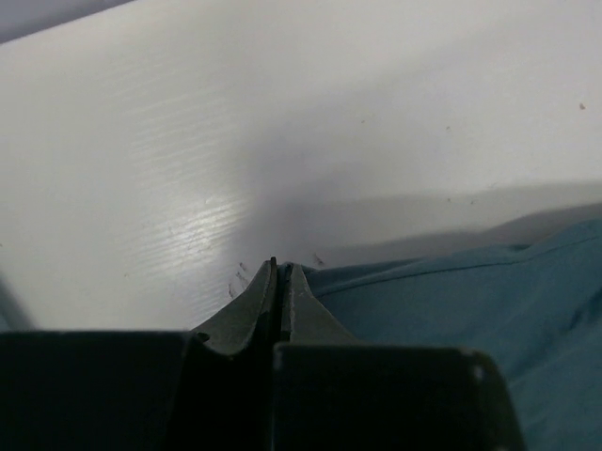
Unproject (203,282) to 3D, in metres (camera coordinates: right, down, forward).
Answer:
(-0.057, 0.032, 0.217)

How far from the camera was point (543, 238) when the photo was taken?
0.775 ft

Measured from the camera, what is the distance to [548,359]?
0.777 feet

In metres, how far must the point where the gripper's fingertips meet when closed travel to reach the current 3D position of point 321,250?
0.076

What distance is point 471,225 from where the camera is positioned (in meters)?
0.232

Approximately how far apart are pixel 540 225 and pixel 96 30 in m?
0.291

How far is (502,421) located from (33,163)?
24.5 centimetres

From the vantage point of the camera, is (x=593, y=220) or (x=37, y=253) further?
(x=593, y=220)

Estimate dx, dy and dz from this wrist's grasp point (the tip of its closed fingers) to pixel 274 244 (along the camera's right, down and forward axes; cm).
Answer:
(-0.9, -0.8, 7.0)

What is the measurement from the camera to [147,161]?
20.9cm

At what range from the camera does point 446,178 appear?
22.8 cm

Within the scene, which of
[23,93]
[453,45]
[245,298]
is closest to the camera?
[245,298]

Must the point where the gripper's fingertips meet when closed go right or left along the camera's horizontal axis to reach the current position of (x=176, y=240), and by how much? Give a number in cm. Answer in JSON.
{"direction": "left", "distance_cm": 6.6}

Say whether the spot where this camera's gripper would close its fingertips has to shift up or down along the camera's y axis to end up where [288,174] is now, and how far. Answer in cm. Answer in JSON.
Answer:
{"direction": "up", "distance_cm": 4.9}

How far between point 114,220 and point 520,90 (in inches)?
10.21

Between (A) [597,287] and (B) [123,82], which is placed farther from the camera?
(A) [597,287]

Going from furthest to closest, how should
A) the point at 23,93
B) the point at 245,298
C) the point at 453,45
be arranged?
the point at 453,45 > the point at 23,93 > the point at 245,298

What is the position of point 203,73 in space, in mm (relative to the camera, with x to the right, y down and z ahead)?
(-55, -88, 209)

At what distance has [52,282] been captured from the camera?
0.208 m

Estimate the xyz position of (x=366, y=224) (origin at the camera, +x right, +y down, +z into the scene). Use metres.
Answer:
(0.041, -0.002, 0.225)

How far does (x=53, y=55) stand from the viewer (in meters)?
0.200

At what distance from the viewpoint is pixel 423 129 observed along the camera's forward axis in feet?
0.737

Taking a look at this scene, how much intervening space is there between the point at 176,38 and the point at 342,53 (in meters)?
0.096

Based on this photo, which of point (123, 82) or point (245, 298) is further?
point (123, 82)

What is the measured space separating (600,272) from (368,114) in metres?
0.179

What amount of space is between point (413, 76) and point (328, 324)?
0.188 meters

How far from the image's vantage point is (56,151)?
20.4cm
